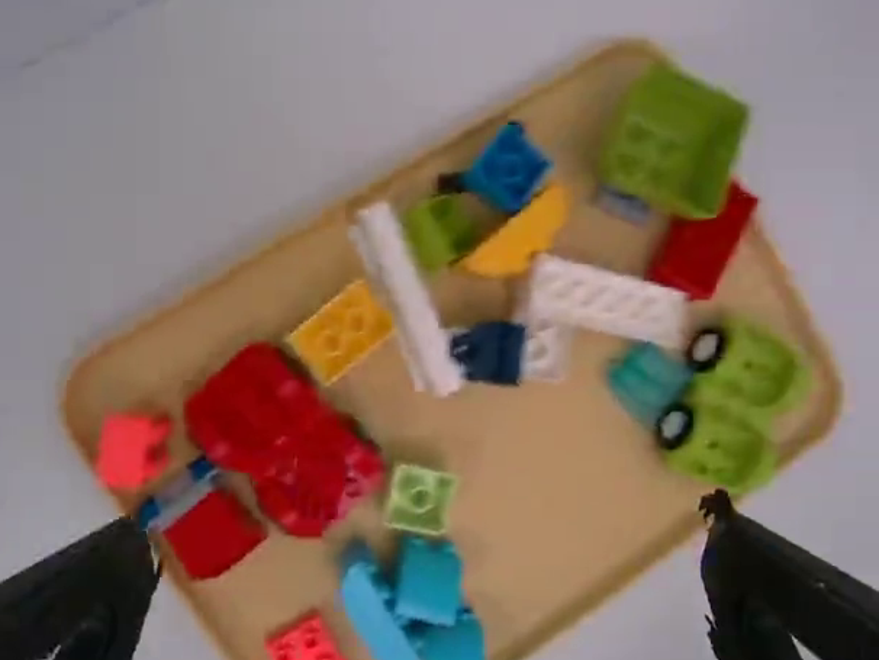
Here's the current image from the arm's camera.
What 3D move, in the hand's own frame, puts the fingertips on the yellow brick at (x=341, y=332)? Left by 4.3 cm, down by 4.9 cm and forward by 18.6 cm.
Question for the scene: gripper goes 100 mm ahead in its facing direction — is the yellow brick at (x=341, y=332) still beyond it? Yes.
